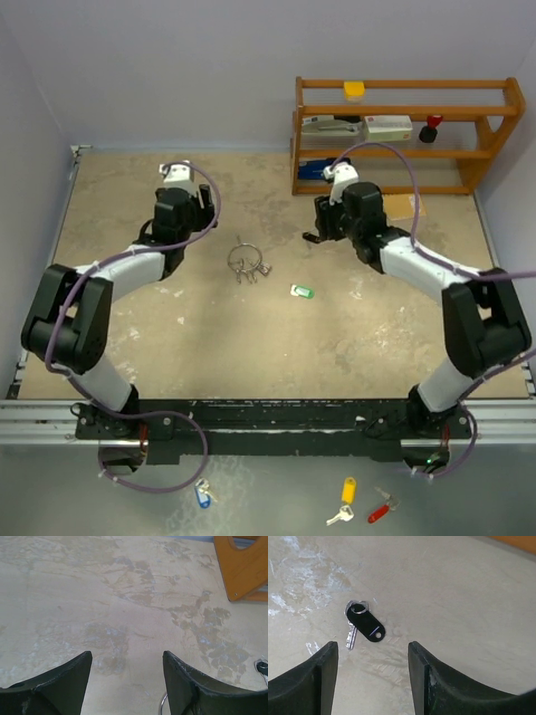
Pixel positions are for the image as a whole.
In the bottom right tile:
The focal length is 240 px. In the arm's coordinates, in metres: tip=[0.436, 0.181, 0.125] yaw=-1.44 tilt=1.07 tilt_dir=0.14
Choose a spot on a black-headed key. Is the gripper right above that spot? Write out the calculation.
Black-headed key: at (366, 627)
Spot straight below the gripper: (376, 653)
Offset right in the picture ≈ -0.010 m
Offset up in the picture ≈ 0.028 m
Picture right, in the arm's axes = (cos(yaw), sin(yaw)) = (cos(-1.44), sin(-1.44)) = (0.130, -0.991)
Picture up, in the arm's axes = (-sin(yaw), cos(yaw)) = (0.991, 0.130)
Move = offset right × picture right + offset up × picture up = -0.010 × (0.130, -0.991) + 0.028 × (0.991, 0.130) = (0.026, 0.014) m
New position = tip + move = (0.436, 0.181) + (0.026, 0.014) = (0.462, 0.195) m
Length of the move = √(0.026² + 0.014²) = 0.030 m
Lined up (within 0.02 m)? 0.030 ≥ 0.02, so no
